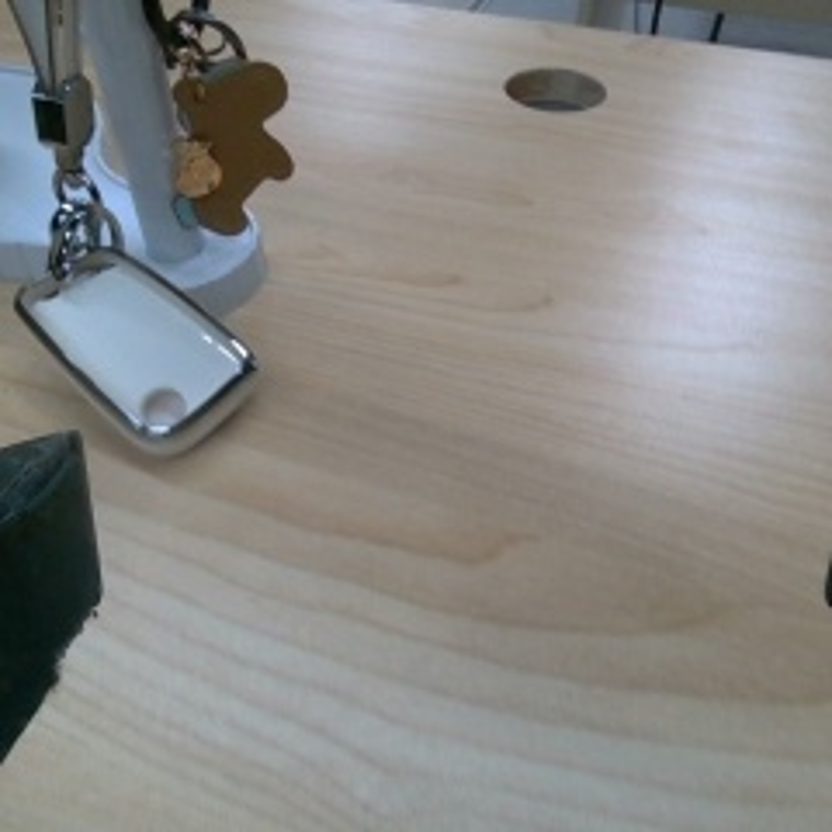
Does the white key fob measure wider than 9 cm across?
No.
